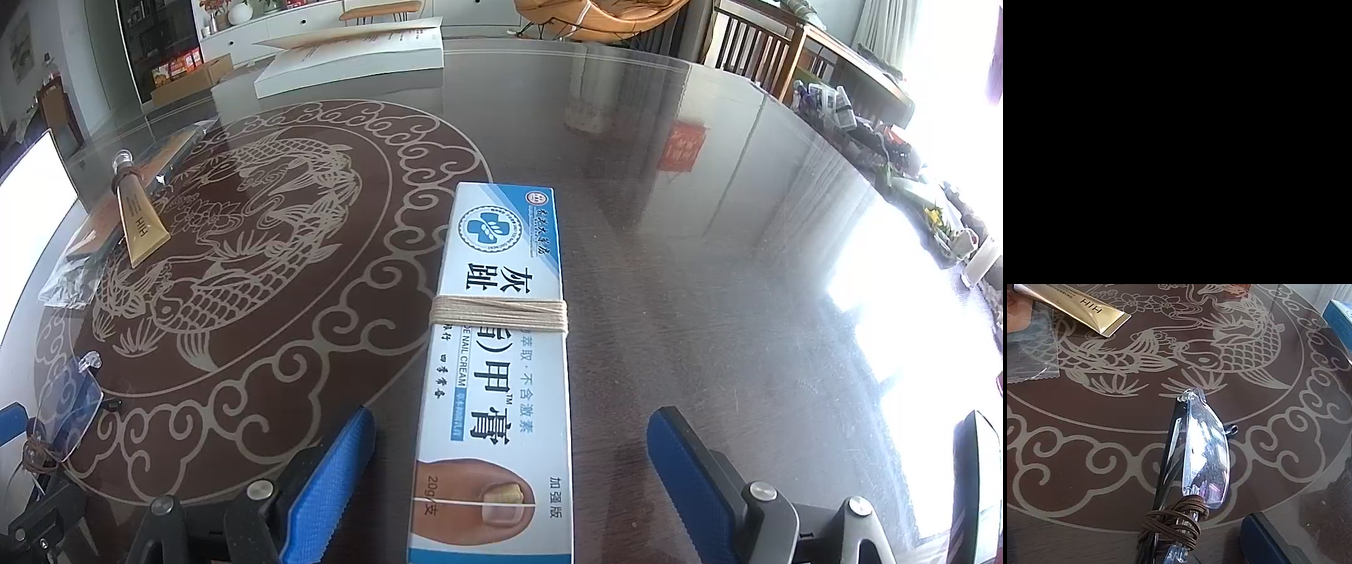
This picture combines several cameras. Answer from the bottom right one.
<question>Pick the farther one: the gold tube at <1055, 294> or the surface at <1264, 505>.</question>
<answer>The gold tube at <1055, 294>, by depth.</answer>
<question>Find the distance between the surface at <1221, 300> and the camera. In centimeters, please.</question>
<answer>About 24.2 centimeters.</answer>
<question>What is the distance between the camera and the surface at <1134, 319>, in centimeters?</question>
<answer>That's 20.1 centimeters.</answer>
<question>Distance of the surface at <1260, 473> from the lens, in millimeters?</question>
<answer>Its depth is about 138 millimeters.</answer>
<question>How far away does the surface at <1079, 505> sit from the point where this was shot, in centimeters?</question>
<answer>Looks like 11.2 centimeters.</answer>
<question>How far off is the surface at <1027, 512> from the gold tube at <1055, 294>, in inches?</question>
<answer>Best guess: 6.0 inches.</answer>
